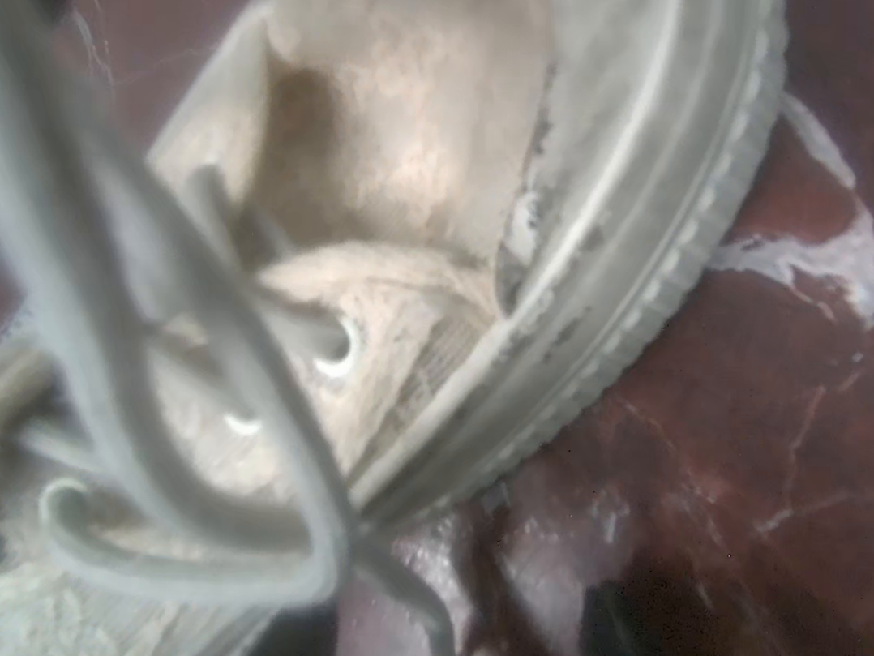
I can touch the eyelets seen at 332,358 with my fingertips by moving 1.8 cm left, 4.5 cm up and 0.5 cm forward.
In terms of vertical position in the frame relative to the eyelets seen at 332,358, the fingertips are further down.
